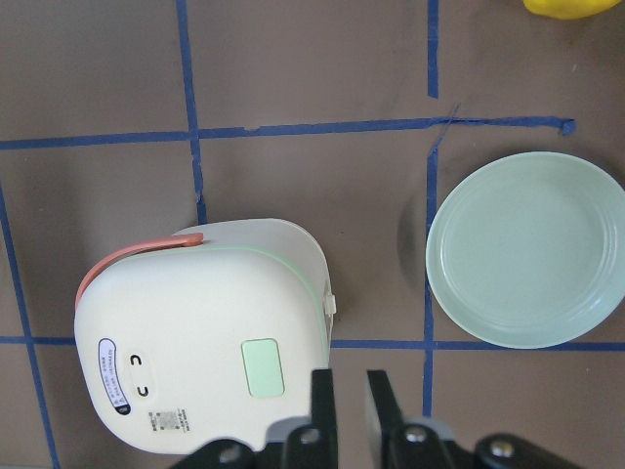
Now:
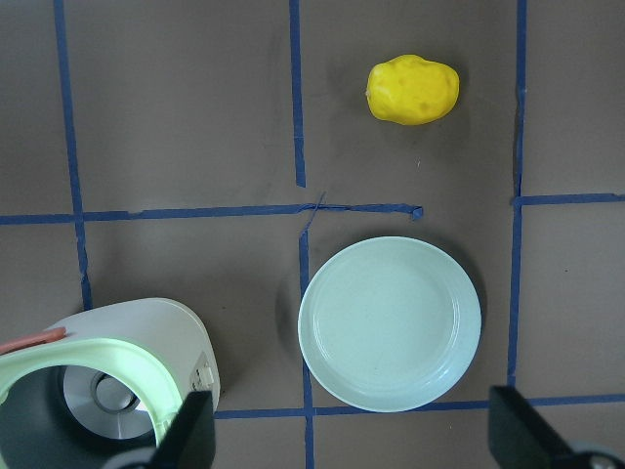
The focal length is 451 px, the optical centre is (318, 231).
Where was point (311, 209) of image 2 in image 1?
[443, 123]
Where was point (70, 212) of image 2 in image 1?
[186, 129]
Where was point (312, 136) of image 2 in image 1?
[450, 37]
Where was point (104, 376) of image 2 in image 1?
hidden
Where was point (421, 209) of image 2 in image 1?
[573, 122]
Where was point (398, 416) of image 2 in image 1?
[528, 355]
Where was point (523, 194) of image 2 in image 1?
out of view
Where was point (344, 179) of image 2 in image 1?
[483, 87]
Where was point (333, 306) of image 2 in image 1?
[464, 232]
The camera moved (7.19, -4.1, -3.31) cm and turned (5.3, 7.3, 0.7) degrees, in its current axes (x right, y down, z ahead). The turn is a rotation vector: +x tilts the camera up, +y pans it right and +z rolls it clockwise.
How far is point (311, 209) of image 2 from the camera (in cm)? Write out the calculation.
Match in image 1: (443, 123)
Lens distortion: small
Without the rotation = (443, 123) rotated by (-5.3, -7.3, -0.7) degrees = (380, 167)
Disparity in x = 380 - 311 = 69 px
Pixels from centre = 380 - 318 = 62 px
Depth = (focal length * move right - pixels from centre * move ahead) / disparity = (451 * 7.19 - 62 * (-3.31)) / 69 = (3242.69 - (-205.22)) / 69 = 3447.91 / 69 = 50.0 cm
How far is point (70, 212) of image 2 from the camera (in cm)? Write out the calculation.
Match in image 1: (186, 129)
Lens distortion: small
Without the rotation = (186, 129) rotated by (-5.3, -7.3, -0.7) degrees = (123, 170)
Disparity in x = 123 - 70 = 53 px
Pixels from centre = 123 - 318 = -195 px
Depth = (focal length * move right - pixels from centre * move ahead) / disparity = (451 * 7.19 - (-195) * (-3.31)) / 53 = (3242.69 - 645.45) / 53 = 2597.24 / 53 = 49.0 cm
